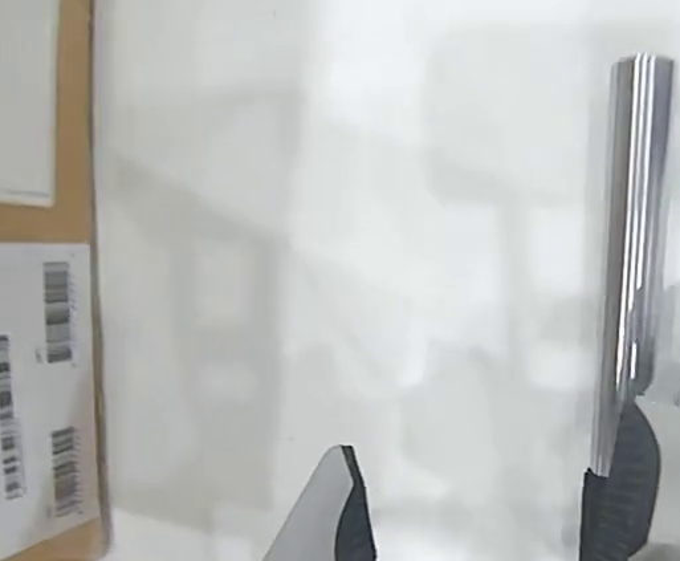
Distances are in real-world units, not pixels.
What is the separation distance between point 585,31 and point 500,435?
11.5cm

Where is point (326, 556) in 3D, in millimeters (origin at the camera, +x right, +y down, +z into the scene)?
(-3, 42, 95)

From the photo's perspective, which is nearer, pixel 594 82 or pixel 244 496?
pixel 594 82

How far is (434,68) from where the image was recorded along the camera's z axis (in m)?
0.191

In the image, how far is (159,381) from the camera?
0.819 feet

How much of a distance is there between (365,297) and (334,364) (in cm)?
2.5

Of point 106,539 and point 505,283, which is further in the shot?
point 106,539

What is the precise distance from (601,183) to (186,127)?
132mm

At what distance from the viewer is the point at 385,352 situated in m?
0.206

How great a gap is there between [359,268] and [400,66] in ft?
0.192

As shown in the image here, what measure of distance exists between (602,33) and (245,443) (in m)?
0.171

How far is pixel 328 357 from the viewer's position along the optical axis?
215 millimetres

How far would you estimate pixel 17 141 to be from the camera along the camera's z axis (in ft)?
0.746

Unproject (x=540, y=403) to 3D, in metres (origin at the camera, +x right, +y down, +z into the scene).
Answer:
(0.056, 0.037, 0.182)

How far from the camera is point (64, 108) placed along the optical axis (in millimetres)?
240

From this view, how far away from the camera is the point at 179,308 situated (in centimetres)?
24.2

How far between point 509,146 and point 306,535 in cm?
12.3

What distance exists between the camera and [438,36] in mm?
190

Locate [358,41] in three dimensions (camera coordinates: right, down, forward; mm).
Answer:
(5, -65, 202)

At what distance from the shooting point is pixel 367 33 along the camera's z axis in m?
0.200

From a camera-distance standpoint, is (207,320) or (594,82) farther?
(207,320)
